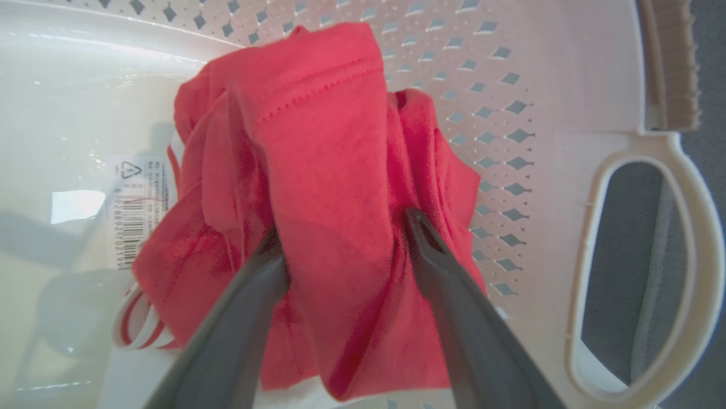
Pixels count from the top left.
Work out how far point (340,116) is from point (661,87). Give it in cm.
10.8 cm
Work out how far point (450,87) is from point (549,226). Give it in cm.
7.8 cm
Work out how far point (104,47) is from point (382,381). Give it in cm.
19.2 cm
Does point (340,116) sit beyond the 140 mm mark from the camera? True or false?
false
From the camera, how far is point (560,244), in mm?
115 mm
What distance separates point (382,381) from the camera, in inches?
3.8 in
